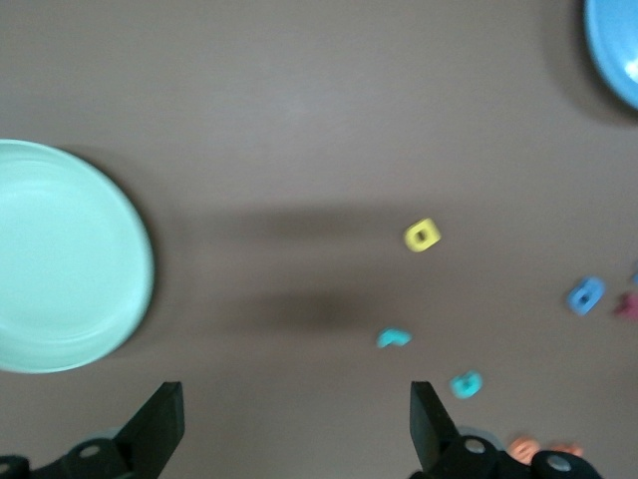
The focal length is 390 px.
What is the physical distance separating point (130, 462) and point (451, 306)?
1.052 feet

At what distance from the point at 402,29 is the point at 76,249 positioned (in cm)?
34.0

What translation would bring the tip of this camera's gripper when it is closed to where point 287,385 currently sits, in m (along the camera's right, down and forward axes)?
(-0.024, 0.078, 0.218)

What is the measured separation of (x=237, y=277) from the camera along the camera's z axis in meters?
0.357

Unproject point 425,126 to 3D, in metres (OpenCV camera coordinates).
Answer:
(0.091, -0.103, 0.339)

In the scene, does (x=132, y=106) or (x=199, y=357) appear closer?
(x=132, y=106)

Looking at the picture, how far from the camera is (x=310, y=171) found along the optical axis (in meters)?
0.342

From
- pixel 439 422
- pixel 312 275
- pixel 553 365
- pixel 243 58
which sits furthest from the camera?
pixel 553 365

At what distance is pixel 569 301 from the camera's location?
1.242 ft

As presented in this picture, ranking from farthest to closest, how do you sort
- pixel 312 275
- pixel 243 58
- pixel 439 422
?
pixel 312 275 > pixel 243 58 > pixel 439 422

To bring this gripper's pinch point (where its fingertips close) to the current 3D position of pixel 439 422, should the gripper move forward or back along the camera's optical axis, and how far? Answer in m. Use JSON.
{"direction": "back", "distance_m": 0.047}

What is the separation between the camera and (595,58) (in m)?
0.317

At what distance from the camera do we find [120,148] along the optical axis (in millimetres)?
329

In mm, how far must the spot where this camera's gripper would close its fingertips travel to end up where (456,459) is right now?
80

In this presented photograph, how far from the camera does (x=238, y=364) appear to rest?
1.228 feet

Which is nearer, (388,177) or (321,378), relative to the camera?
(388,177)

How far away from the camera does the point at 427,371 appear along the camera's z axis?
387 millimetres

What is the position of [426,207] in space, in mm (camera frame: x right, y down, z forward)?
(95, -34, 354)

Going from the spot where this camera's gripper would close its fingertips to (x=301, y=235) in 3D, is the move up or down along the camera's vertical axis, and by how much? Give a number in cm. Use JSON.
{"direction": "up", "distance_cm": 7.0}

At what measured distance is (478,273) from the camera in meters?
0.370

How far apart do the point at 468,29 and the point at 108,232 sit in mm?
355

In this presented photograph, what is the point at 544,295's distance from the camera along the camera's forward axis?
37.8 cm

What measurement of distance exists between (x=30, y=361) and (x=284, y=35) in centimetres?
36.0

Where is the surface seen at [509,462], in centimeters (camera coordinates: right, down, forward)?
(5.1, 5.9, 10.4)

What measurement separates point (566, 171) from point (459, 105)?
120 mm

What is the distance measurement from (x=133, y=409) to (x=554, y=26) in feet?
1.713
